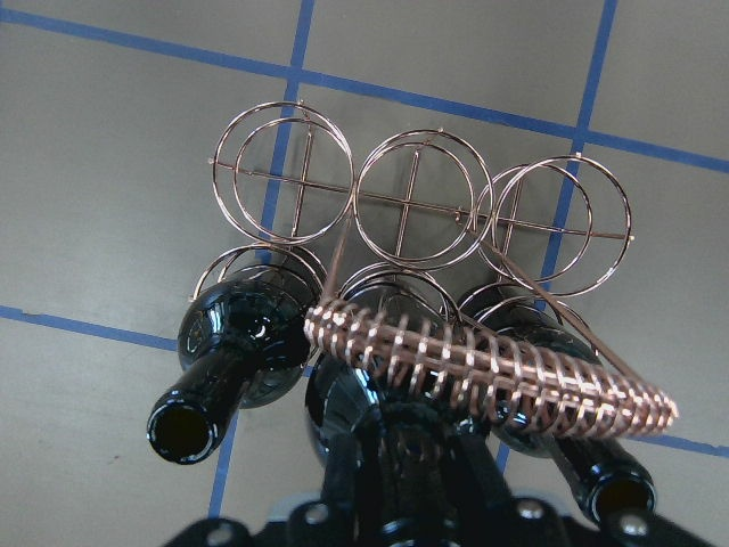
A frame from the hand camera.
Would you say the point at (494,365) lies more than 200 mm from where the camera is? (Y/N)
N.

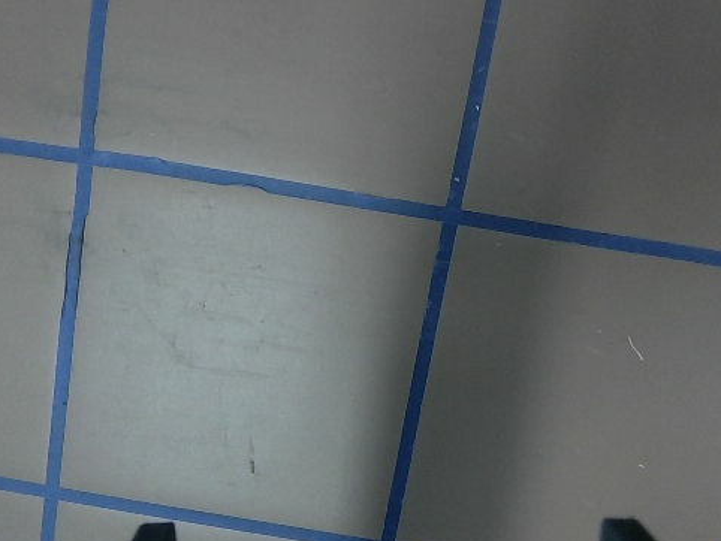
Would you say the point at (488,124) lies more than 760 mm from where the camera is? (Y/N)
N.

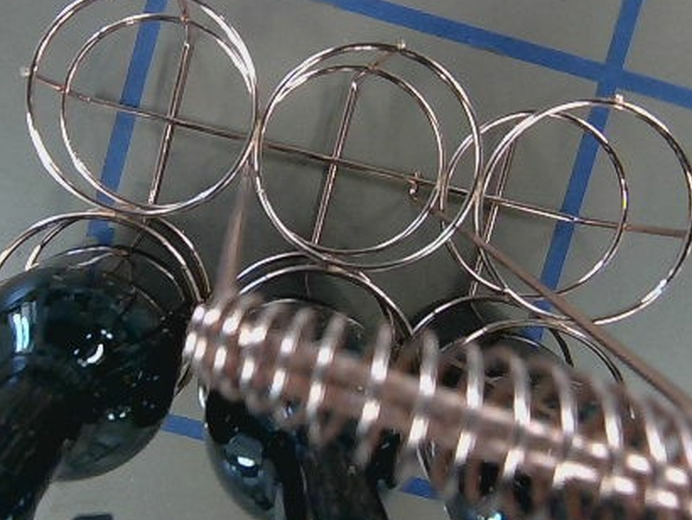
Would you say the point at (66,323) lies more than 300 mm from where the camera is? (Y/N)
N.

